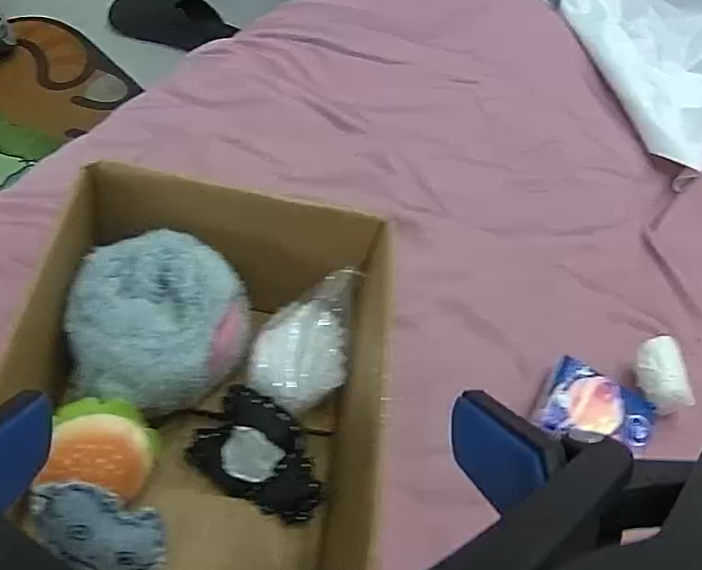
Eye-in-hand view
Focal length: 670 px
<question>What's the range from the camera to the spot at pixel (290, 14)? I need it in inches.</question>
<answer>About 22.0 in from the camera.</answer>
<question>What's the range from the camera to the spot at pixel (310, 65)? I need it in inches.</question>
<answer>About 20.5 in from the camera.</answer>
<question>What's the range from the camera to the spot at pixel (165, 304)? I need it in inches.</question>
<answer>About 11.9 in from the camera.</answer>
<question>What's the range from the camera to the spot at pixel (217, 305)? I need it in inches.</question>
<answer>About 11.8 in from the camera.</answer>
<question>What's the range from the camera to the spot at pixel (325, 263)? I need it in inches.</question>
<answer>About 13.4 in from the camera.</answer>
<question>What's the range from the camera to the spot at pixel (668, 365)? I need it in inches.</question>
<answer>About 14.8 in from the camera.</answer>
